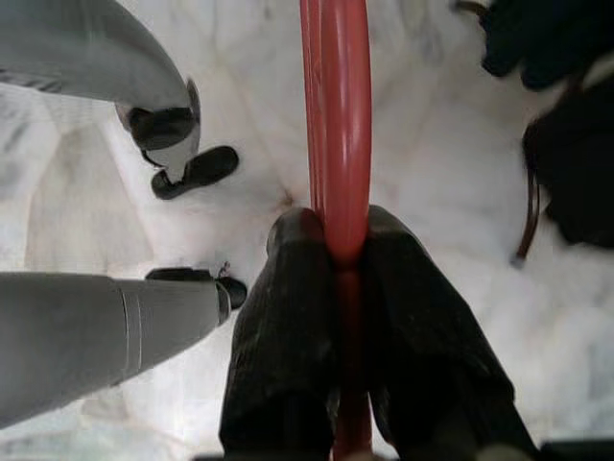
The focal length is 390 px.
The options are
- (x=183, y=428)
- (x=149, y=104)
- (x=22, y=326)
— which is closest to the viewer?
(x=22, y=326)

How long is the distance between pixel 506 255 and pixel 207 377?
683mm

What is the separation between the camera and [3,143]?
0.81 m

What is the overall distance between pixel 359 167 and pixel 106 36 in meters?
0.34

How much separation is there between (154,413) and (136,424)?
4.1 centimetres

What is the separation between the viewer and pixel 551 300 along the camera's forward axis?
2.750 ft

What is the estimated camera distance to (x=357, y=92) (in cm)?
6.6

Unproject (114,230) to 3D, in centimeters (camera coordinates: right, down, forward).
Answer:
(-39.4, 0.7, 78.9)

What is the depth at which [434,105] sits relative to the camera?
35.17 inches

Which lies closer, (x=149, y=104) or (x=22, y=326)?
(x=22, y=326)

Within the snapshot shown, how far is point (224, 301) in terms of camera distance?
0.49 m

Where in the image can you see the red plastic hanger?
(336,116)

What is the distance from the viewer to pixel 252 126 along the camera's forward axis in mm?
837

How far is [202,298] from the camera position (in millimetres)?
406

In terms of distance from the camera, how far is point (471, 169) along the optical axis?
2.893 ft

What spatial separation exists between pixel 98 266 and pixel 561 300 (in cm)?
98.6

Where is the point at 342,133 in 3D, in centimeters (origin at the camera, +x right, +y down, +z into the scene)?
(0.6, -1.6, 6.7)

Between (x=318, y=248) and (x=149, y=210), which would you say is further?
(x=149, y=210)
